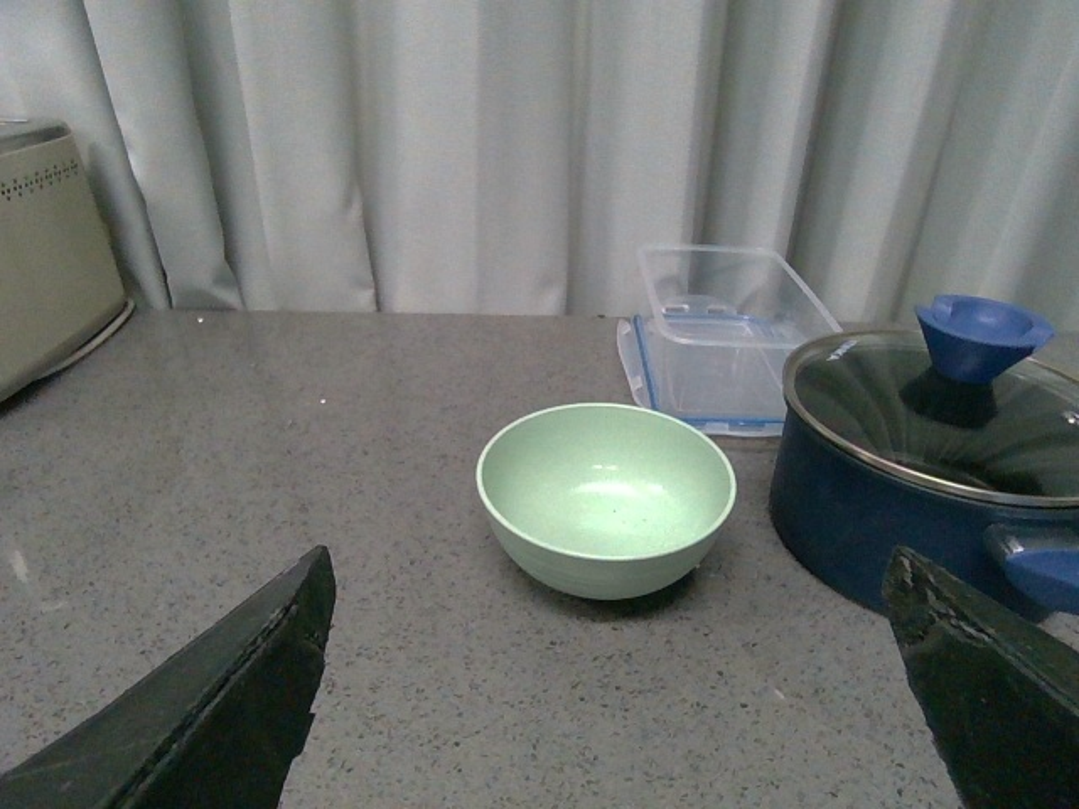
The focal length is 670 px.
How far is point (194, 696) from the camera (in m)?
0.069
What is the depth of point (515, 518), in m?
0.382
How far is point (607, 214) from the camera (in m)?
0.656
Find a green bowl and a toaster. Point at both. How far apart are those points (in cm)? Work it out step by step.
Green bowl: at (609, 498), depth ≈ 41.7 cm
Toaster: at (64, 302), depth ≈ 58.4 cm
Gap across the image ≈ 48.5 cm
Depth gap = 58.4 - 41.7 = 16.7 cm
Total distance = √(gap across the image² + depth gap²) = √(48.5² + 16.7²) = 51.3 cm
